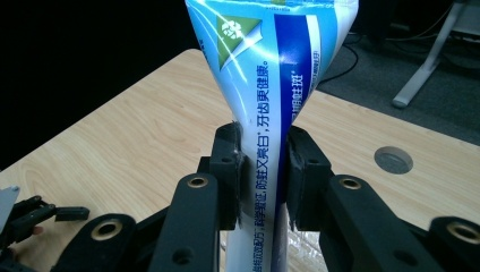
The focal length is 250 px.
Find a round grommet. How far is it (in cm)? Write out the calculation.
Position in the image: (394, 159)
Opposite edges: (375, 160), (412, 160)
Span in pixels = 412 - 375 = 37 px
True span ≈ 5.0 cm
Depth = focal length * true span / span in pixels = 250 * 5.0 / 37 = 33.8 cm
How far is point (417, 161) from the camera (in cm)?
34.5
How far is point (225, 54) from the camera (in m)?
0.078
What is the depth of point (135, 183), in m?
0.398
